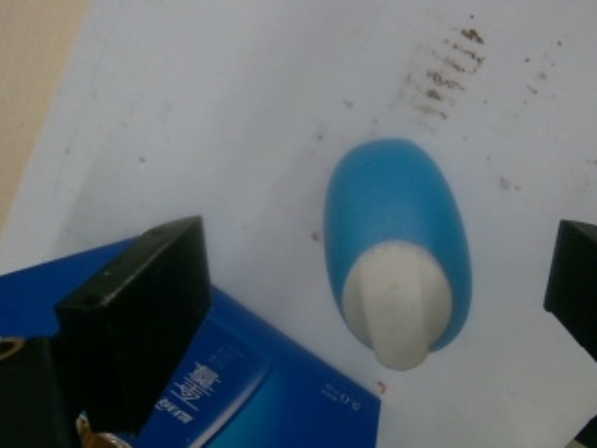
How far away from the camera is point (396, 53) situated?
279 mm

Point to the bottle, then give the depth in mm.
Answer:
[398,224], 133 mm

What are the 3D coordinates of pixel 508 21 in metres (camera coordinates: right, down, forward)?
(0.140, -0.136, 0.257)

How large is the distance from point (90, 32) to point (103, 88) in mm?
43

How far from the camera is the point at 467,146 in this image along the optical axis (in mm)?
278

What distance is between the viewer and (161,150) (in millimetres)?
339

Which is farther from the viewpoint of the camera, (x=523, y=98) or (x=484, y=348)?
(x=484, y=348)

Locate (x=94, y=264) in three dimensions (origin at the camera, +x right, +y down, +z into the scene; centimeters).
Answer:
(-14.0, 2.8, 29.3)

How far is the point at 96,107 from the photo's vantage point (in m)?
0.347

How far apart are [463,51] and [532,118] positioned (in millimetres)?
66

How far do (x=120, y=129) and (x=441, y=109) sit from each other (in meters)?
0.255

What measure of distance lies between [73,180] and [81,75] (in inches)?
3.42

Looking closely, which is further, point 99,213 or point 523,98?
point 99,213

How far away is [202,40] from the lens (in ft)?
1.028

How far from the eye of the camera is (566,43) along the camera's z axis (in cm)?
25.0

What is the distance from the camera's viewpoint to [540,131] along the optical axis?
0.263m

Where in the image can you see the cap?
(396, 303)

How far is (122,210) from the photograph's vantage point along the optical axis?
0.359m

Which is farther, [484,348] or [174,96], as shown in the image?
[174,96]
